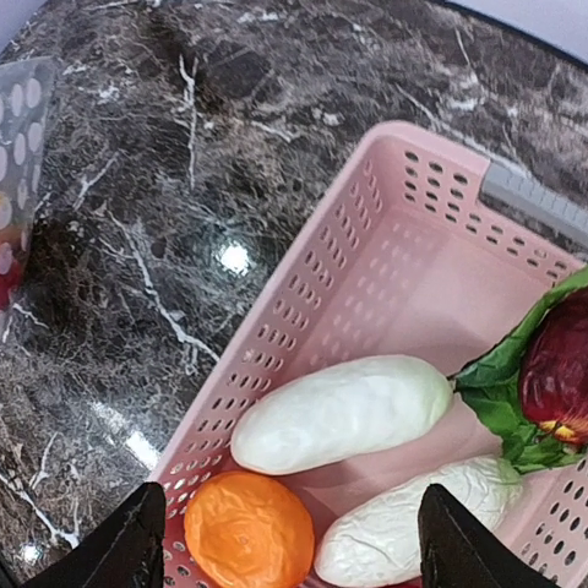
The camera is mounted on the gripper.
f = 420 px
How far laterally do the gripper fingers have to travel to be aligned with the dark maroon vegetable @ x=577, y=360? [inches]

Best guess: 5.4 in right.

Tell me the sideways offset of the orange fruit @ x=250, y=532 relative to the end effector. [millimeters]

Roughly 23 mm left for the orange fruit @ x=250, y=532.

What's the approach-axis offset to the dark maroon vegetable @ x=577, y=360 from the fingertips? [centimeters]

7.6 cm ahead.

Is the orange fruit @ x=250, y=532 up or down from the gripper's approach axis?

For pointing at the orange fruit @ x=250, y=532, the required vertical shift in the end effector's frame is down.

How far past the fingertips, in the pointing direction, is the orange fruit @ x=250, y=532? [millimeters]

About 65 mm.

